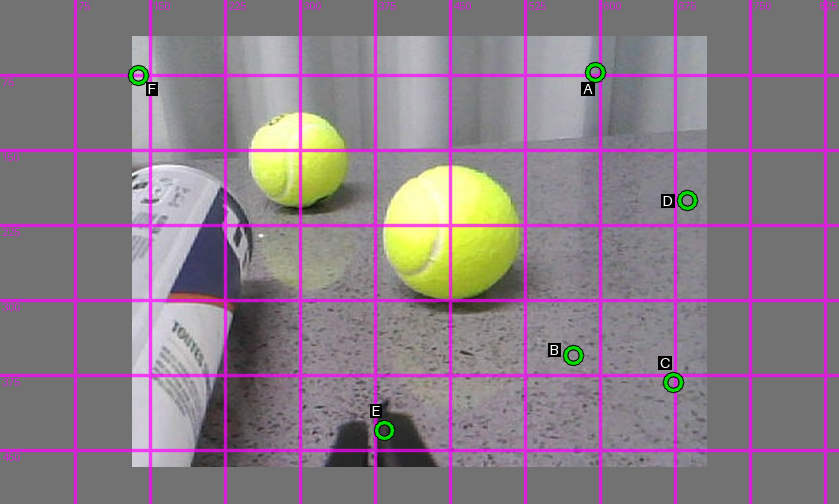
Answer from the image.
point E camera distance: 108 millimeters.
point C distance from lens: 277 millimeters.
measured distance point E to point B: 203 millimeters.
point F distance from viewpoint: 606 millimeters.
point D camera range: 471 millimeters.
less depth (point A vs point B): Point B.
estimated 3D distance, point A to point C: 427 millimeters.
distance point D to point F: 457 millimeters.
